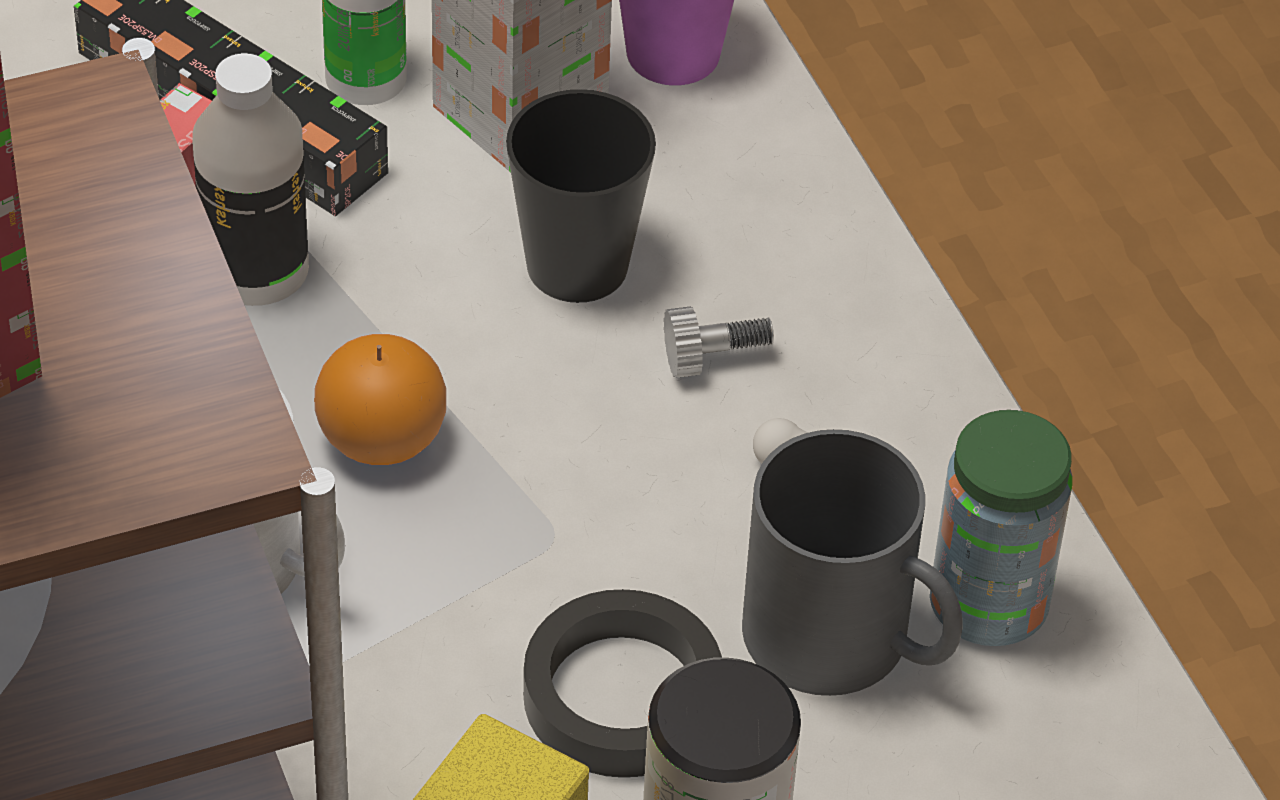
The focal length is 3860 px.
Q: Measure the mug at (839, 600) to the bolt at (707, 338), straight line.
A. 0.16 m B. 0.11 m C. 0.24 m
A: C
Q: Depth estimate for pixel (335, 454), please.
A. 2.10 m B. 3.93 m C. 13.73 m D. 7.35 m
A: A
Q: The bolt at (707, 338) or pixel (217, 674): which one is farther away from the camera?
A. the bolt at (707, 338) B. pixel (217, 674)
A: A
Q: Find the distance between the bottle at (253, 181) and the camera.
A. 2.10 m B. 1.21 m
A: A
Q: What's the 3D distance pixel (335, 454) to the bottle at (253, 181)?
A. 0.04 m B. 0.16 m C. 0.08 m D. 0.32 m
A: B
